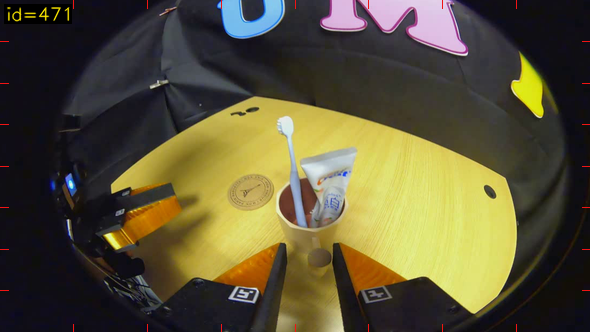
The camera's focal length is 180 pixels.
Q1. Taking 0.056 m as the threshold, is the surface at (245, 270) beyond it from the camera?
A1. Yep.

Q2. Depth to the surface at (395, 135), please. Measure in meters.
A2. About 0.421 m.

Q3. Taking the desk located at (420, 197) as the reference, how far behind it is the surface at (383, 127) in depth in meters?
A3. About 0.208 m.

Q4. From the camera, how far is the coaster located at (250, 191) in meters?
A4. About 0.308 m.

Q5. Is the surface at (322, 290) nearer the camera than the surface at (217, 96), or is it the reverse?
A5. The surface at (322, 290).

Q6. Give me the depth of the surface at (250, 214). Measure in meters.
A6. About 0.269 m.

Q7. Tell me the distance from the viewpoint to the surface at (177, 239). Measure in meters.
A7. About 0.228 m.

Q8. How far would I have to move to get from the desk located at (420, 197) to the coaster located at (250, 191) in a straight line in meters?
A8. About 0.318 m.

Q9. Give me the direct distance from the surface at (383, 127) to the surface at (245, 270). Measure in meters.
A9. About 0.521 m.

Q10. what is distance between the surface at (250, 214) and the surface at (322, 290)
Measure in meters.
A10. About 0.173 m.

